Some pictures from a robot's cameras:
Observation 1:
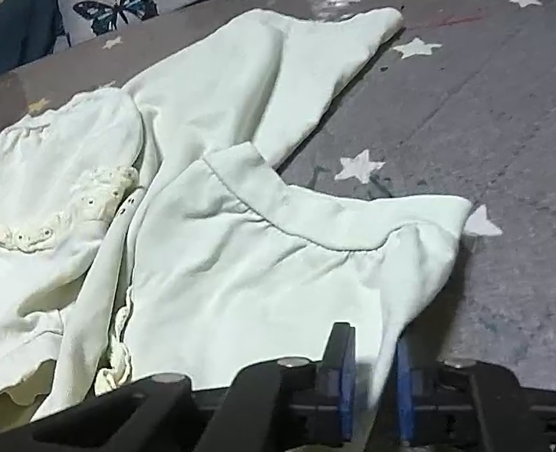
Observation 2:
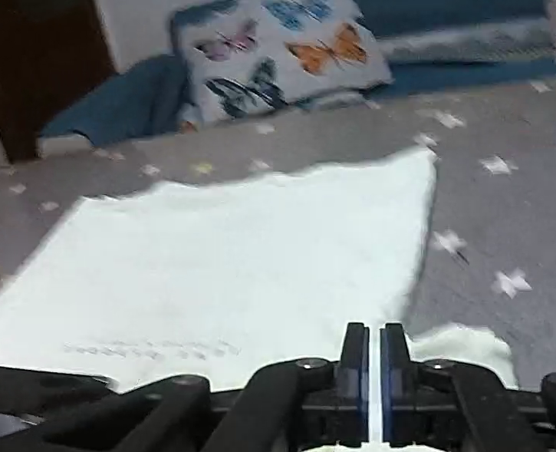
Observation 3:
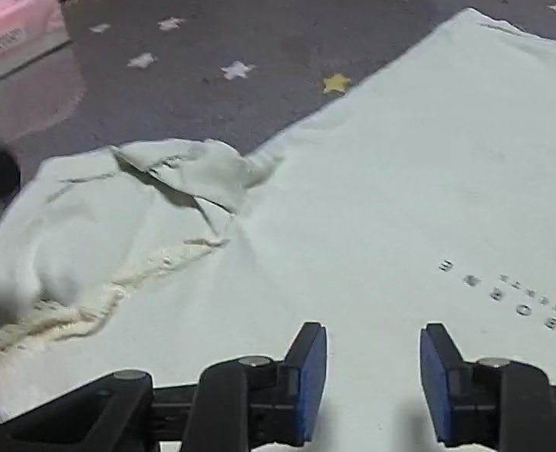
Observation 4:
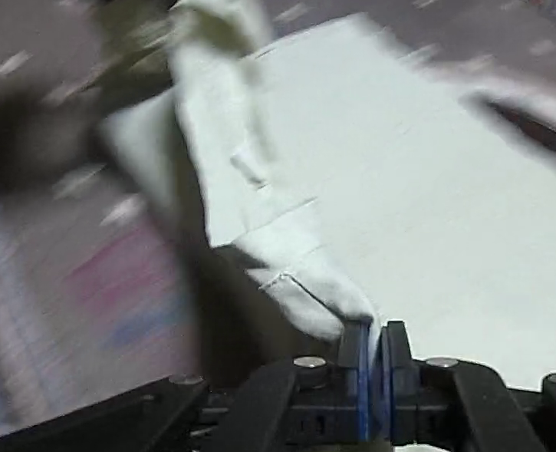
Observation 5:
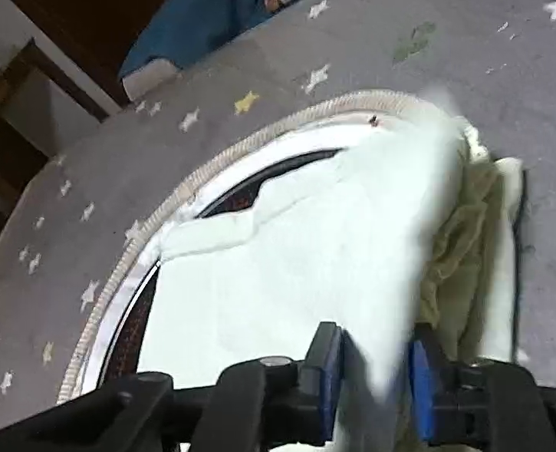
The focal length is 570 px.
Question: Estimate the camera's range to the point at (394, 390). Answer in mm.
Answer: 135 millimeters.

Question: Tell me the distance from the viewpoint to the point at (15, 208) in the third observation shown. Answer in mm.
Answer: 294 millimeters.

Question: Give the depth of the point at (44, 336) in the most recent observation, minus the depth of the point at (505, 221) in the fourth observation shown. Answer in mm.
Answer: 80 millimeters.

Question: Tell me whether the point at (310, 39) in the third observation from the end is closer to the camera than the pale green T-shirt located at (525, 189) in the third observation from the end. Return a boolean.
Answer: False

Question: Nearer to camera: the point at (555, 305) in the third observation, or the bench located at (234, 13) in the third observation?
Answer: The point at (555, 305) in the third observation.

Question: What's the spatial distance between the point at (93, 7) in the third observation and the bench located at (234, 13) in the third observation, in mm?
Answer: 177 millimeters.

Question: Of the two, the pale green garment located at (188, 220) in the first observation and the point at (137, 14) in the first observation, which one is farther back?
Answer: The point at (137, 14) in the first observation.

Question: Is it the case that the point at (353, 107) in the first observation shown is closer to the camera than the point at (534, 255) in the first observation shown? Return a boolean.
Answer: False

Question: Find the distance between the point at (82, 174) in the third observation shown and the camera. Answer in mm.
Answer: 300 millimeters.

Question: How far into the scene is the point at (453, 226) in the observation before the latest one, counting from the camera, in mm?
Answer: 349 millimeters.

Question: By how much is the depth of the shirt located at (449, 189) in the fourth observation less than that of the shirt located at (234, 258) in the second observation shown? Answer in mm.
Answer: 72 millimeters.

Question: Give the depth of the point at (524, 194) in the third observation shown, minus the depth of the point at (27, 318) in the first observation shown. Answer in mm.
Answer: 37 millimeters.

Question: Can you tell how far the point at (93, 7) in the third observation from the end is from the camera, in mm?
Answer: 548 millimeters.

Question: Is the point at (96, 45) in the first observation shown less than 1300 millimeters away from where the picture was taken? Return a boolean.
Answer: True

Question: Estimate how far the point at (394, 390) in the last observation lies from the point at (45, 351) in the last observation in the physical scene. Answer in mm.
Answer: 361 millimeters.

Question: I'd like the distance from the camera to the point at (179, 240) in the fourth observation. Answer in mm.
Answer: 314 millimeters.

